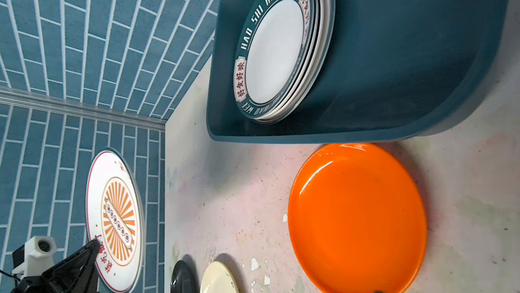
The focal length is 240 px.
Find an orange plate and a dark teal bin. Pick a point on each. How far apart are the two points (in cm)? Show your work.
Orange plate: at (356, 226), depth ~ 24.6 cm
Dark teal bin: at (407, 36), depth ~ 22.3 cm
Gap in the image plane ~ 17.3 cm
Depth gap = 24.6 - 22.3 = 2.3 cm
Distance = sqrt(gap in the image plane**2 + depth gap**2) = sqrt(17.3**2 + 2.3**2) = 17.5 cm
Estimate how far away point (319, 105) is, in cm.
29.8
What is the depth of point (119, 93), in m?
0.76
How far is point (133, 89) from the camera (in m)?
0.74
